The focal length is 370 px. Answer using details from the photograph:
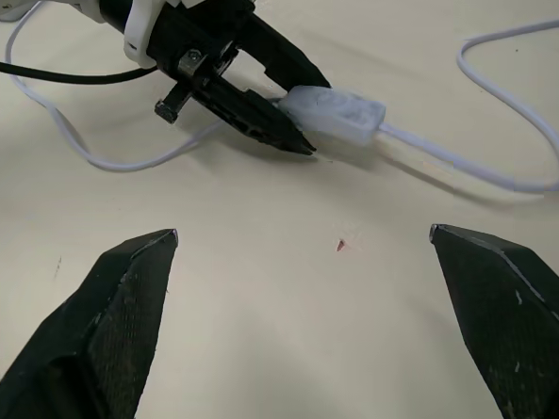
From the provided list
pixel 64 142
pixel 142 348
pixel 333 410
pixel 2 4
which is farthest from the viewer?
pixel 64 142

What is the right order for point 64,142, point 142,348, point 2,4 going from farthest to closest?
1. point 64,142
2. point 2,4
3. point 142,348

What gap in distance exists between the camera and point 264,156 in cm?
23.8

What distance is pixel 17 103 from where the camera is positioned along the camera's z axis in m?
0.297

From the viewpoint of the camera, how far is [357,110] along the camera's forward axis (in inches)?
8.19

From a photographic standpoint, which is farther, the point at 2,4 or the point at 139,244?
the point at 2,4

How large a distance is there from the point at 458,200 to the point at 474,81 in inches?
4.30

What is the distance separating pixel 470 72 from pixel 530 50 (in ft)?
0.181

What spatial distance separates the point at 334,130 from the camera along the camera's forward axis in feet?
0.699

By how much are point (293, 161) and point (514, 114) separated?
0.146 m

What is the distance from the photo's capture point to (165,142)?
25.4cm

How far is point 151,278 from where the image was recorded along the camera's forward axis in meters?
0.081

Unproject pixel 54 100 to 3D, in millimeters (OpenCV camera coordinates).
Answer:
(-184, -89, 294)

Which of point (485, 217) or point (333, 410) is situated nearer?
point (333, 410)

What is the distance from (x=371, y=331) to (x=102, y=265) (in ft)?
0.419

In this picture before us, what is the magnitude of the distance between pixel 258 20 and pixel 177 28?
0.167 ft

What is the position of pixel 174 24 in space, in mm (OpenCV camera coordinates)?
(-53, -95, 185)

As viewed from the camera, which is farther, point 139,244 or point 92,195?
point 92,195

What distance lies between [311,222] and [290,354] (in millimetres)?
72

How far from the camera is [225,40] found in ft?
0.652

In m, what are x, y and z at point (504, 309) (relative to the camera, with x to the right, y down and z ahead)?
(0.043, 0.019, 0.072)

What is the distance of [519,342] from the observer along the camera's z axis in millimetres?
68

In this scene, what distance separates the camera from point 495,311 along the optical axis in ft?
0.244
